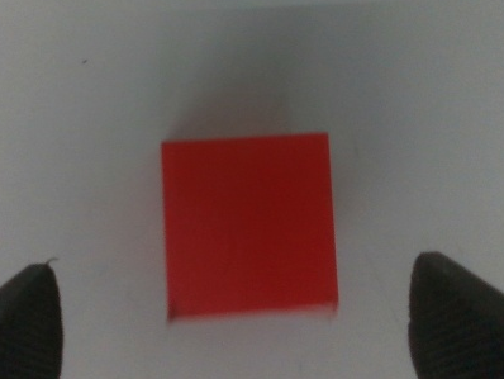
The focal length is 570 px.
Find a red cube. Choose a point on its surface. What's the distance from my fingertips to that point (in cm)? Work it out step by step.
Where the fingertips would meet: at (235, 303), depth ≈ 11.9 cm
Red cube: at (248, 184), depth ≈ 16.3 cm
Forward = object depth - fingertip depth = 16.3 - 11.9 = 4.4 cm
Right of the fingertips ≈ 0.5 cm
Down from the fingertips ≈ -2.2 cm
Distance = sqrt(forward^2 + right^2 + down^2) = sqrt(4.4^2 + 0.5^2 + (-2.2)^2) = 4.9 cm
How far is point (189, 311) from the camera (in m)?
0.162
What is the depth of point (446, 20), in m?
0.230
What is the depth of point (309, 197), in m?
0.167
